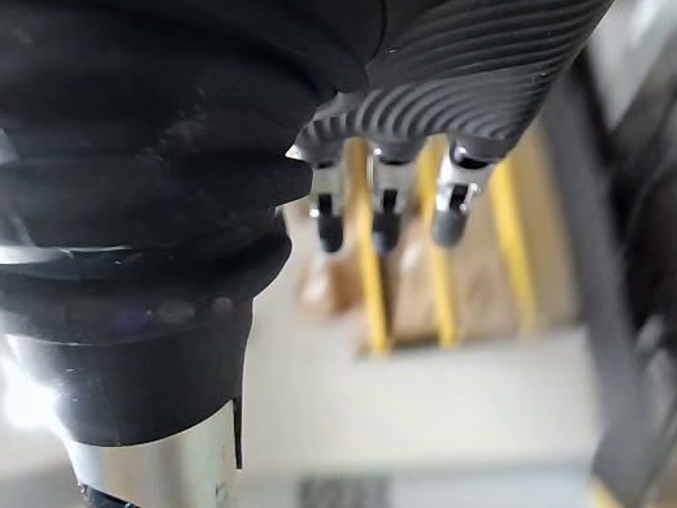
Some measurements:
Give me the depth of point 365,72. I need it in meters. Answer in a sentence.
The camera is 0.076 metres from point 365,72.
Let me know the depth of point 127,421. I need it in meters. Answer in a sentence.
Point 127,421 sits about 0.075 metres away.
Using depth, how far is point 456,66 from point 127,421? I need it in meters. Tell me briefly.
Around 0.097 metres.
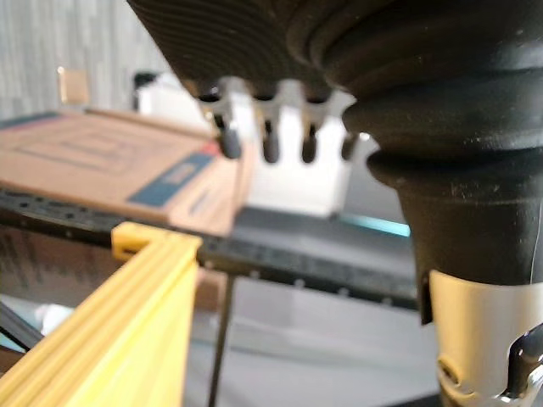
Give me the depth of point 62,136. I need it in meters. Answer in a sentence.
The camera is 0.649 metres from point 62,136.
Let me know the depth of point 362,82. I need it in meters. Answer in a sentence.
Point 362,82 sits about 0.062 metres away.
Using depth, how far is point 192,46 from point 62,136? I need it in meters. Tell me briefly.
Around 0.793 metres.
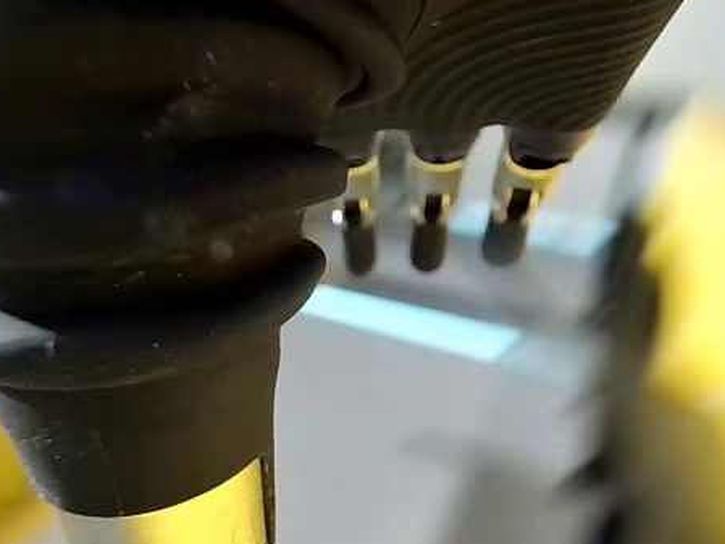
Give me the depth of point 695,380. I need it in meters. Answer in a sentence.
The camera is 0.262 metres from point 695,380.
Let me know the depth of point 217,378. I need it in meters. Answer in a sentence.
Point 217,378 sits about 0.073 metres away.
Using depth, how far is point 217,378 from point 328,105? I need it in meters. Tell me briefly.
Around 0.043 metres.
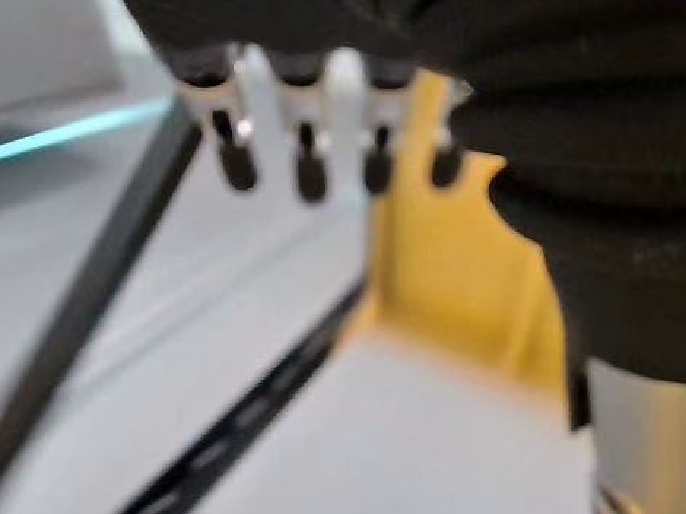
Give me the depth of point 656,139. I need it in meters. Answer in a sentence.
The camera is 0.047 metres from point 656,139.
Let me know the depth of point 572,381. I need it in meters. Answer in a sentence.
Point 572,381 sits about 0.076 metres away.
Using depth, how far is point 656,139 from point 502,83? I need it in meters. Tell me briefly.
Around 0.023 metres.
